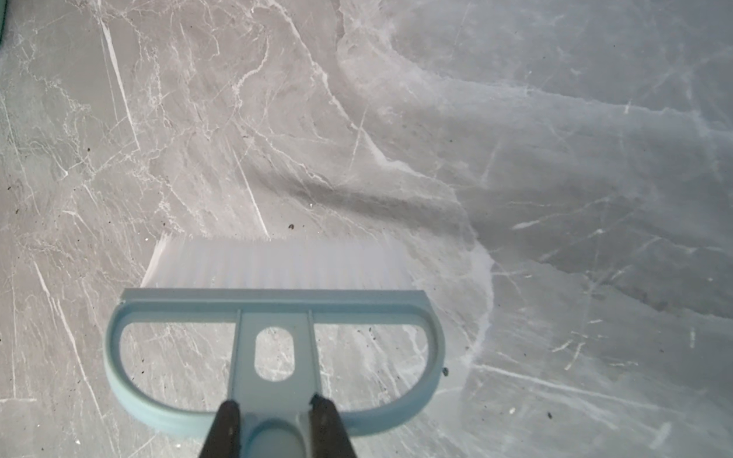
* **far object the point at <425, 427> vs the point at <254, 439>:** point at <425, 427>
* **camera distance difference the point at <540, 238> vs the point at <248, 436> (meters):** 0.13
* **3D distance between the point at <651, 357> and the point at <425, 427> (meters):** 0.09
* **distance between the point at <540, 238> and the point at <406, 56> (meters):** 0.11
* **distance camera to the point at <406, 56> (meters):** 0.23
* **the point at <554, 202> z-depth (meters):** 0.21
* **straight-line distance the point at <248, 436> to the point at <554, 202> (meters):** 0.17
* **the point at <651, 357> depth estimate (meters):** 0.19
